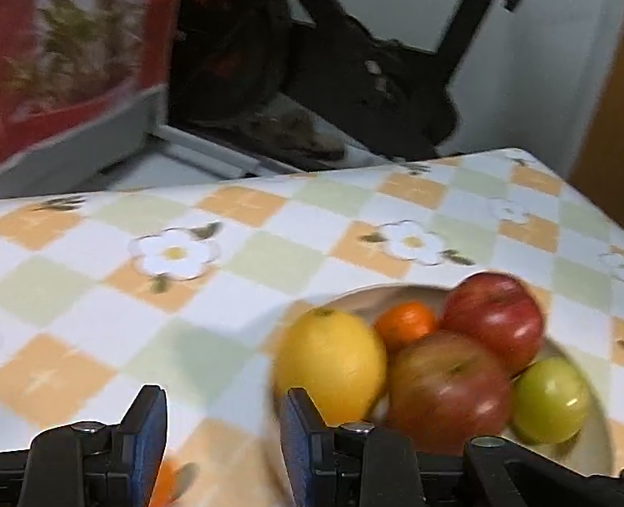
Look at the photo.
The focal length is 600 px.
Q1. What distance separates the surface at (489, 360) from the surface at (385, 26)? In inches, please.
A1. 50 inches.

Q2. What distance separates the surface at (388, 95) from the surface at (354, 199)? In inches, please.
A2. 31 inches.

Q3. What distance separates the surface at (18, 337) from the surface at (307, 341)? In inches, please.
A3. 7 inches.

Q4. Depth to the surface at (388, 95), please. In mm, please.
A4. 1227 millimetres.

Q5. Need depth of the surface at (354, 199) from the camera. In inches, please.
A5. 19 inches.

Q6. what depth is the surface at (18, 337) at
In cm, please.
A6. 31 centimetres.

